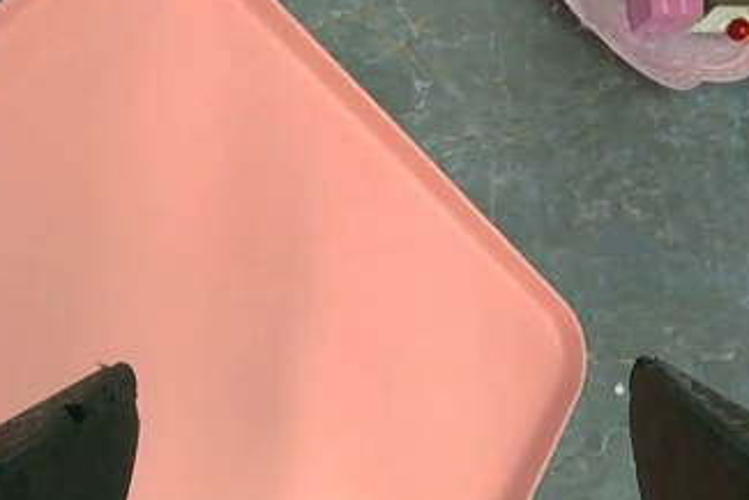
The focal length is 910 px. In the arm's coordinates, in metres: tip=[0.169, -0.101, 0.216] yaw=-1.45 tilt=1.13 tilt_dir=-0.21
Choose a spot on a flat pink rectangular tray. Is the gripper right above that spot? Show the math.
Flat pink rectangular tray: at (171, 296)
Going straight down, the gripper lands at: (45, 409)
Gap right in the picture ≈ 0.045 m
Gap up in the picture ≈ 0.044 m
Picture right, in the arm's axes = (cos(yaw), sin(yaw)) = (cos(-1.45), sin(-1.45)) = (0.121, -0.993)
Picture up, in the arm's axes = (-sin(yaw), cos(yaw)) = (0.993, 0.121)
Move = gap right · picture right + gap up · picture up = 0.045 · (0.121, -0.993) + 0.044 · (0.993, 0.121) = (0.049, -0.039) m
New position = tip + move = (0.169, -0.101) + (0.049, -0.039) = (0.218, -0.140) m
Length of the move = √(0.049² + (-0.039)²) = 0.063 m
Lined up (within 0.02 m)? 0.063 ≥ 0.02, so no
